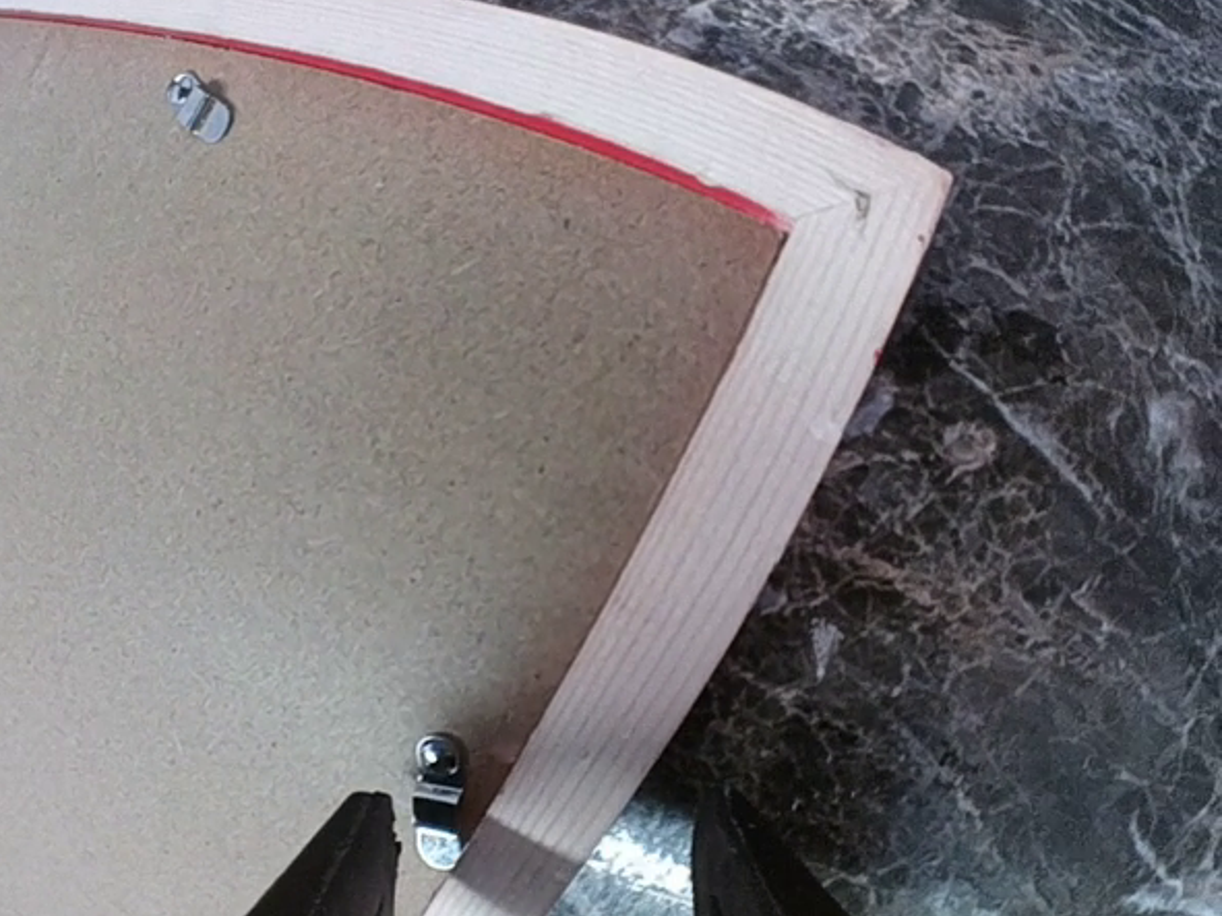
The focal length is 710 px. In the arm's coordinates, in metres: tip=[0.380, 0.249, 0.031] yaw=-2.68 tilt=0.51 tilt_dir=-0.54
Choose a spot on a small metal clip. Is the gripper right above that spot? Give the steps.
Small metal clip: at (439, 799)
Where the gripper would land: (544, 826)
Error right in the image ≈ -0.017 m
Error up in the image ≈ 0.001 m
Image right, in the arm's axes = (cos(yaw), sin(yaw)) = (cos(-2.68), sin(-2.68)) = (-0.895, -0.445)
Image up, in the arm's axes = (-sin(yaw), cos(yaw)) = (0.445, -0.895)
Move = error right × image right + error up × image up = -0.017 × (-0.895, -0.445) + 0.001 × (0.445, -0.895) = (0.016, 0.007) m
Goal = tip + move = (0.380, 0.249) + (0.016, 0.007) = (0.396, 0.256) m
Distance to move = √(0.016² + 0.007²) = 0.017 m
Lined up (within 0.02 m)? 0.017 < 0.02, so yes
